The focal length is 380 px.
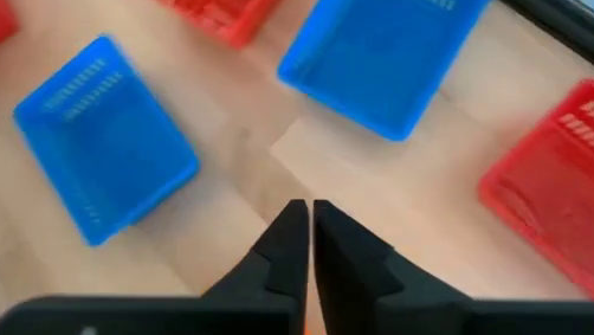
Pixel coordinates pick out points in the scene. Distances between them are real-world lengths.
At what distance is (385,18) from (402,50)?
35mm

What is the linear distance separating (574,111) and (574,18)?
3.62 inches

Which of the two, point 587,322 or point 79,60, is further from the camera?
point 79,60

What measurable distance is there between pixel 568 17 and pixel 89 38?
0.464 meters

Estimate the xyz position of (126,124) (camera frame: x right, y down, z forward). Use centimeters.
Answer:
(-17.5, -4.3, 37.4)

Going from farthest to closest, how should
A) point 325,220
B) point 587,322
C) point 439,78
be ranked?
1. point 439,78
2. point 325,220
3. point 587,322

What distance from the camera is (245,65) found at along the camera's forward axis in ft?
1.224

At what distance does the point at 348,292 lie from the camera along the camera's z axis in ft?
0.229

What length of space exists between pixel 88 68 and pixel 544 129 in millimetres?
402

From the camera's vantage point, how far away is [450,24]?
0.340 m

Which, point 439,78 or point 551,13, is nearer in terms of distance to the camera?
point 439,78

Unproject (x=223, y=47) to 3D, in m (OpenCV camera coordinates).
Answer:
(-0.076, -0.121, 0.377)

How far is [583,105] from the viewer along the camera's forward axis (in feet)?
0.993

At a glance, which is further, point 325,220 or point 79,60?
point 79,60

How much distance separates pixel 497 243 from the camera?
12.74 inches

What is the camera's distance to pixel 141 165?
1.206 ft

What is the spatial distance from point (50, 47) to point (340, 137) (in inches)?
13.07

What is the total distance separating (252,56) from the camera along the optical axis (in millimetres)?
374

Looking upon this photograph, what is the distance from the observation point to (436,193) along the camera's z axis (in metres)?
0.334

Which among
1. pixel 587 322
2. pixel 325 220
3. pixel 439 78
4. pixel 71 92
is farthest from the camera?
pixel 71 92

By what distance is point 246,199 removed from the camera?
1.165 ft

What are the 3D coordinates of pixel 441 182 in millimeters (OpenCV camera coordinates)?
(122, 13, 334)
